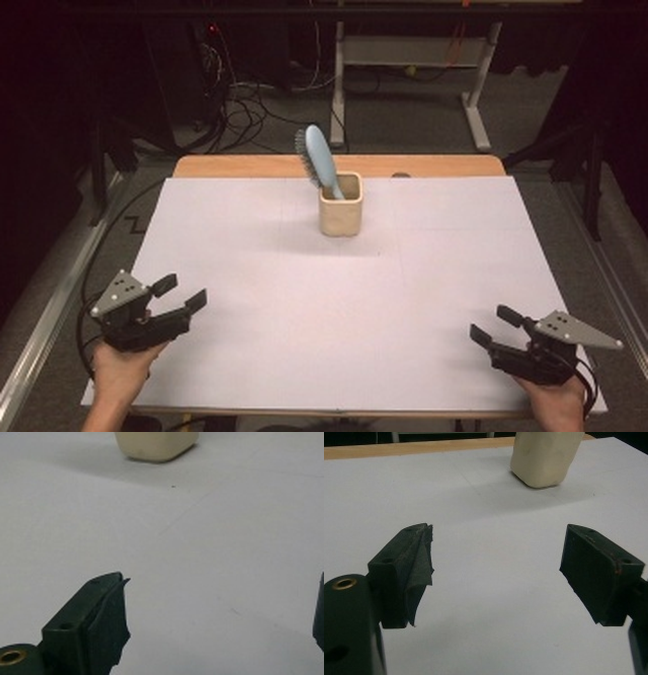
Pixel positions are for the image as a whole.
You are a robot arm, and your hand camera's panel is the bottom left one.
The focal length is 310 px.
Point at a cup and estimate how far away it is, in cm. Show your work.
Position in the image: (154, 437)
Edges: (117, 439), (198, 439)
Apparent size = 198 - 117 = 81 px
Actual size ≈ 9.3 cm
Depth = focal length × actual size / apparent size = 310 × 9.3 / 81 = 35.6 cm
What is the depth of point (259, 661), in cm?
14.7
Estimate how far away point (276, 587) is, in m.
0.181
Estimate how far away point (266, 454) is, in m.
0.330
